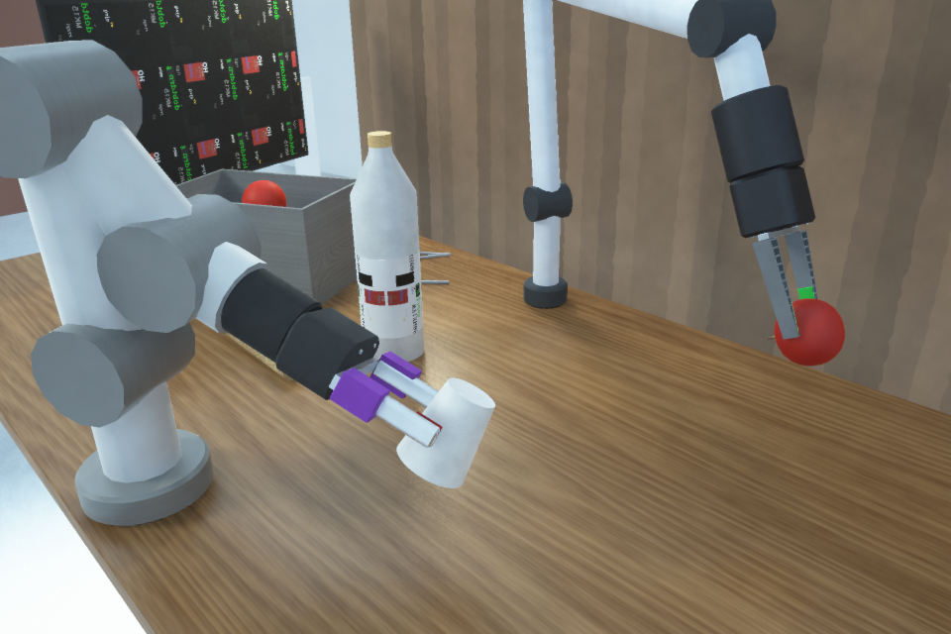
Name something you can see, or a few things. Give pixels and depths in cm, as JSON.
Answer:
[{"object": "bottle", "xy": [387, 251], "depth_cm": 97.7}]

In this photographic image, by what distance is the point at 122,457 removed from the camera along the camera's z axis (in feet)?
2.413

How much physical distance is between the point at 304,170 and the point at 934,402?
3.859 meters

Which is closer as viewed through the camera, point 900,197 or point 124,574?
point 124,574

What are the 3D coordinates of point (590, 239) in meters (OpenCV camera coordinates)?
(0.232, -0.156, 1.503)

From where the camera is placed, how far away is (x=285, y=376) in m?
0.997

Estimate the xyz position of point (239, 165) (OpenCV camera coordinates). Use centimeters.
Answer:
(-51.3, -32.8, 162.1)

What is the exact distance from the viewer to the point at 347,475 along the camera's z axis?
0.810m

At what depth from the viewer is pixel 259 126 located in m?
1.648

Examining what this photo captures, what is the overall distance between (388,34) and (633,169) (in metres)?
0.750

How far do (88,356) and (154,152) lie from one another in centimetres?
88.2

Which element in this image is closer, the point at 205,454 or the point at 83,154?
the point at 83,154

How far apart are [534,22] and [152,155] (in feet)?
2.604

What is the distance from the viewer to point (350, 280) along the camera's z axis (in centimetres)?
132.5

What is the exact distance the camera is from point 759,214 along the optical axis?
68.7 cm

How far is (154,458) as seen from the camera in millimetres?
749

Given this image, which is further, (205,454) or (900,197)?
(900,197)

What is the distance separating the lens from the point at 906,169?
3.427 feet
